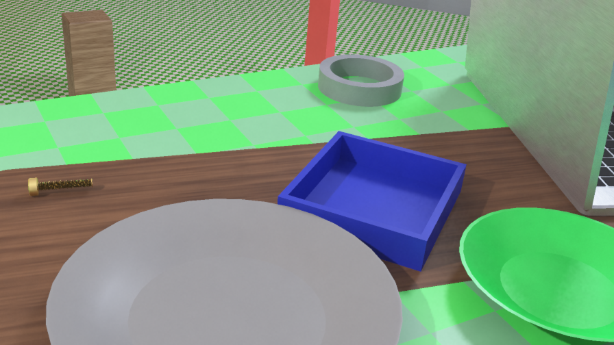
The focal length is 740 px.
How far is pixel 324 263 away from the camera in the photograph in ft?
1.84

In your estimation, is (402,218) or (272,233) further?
(402,218)

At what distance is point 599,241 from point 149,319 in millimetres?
368

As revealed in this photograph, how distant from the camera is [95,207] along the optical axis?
623mm

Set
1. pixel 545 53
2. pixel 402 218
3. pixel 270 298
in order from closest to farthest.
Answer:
pixel 270 298 → pixel 402 218 → pixel 545 53

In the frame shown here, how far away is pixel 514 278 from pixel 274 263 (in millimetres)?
188

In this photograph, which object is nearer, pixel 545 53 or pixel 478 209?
pixel 478 209

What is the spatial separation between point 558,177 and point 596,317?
0.647 ft

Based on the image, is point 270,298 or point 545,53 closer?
point 270,298

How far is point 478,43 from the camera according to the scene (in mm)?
890

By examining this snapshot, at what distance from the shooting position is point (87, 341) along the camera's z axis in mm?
464

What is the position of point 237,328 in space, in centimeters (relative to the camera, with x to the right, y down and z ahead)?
(-4.7, 10.7, 50.2)

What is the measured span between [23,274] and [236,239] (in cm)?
15.9

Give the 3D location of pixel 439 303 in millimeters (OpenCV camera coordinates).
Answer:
(99, 98, 549)

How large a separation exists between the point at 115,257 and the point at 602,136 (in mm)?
412

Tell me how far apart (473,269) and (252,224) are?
6.91 inches

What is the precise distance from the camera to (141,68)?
9.407 feet

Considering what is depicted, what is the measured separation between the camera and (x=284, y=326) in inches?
19.97

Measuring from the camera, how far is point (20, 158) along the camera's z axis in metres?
0.68

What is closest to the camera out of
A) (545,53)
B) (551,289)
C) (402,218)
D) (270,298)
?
(270,298)

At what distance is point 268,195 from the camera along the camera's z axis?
66.0 centimetres

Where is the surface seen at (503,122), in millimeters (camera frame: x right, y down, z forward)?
(222, -56, 833)

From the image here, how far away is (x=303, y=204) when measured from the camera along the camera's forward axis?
0.60 metres
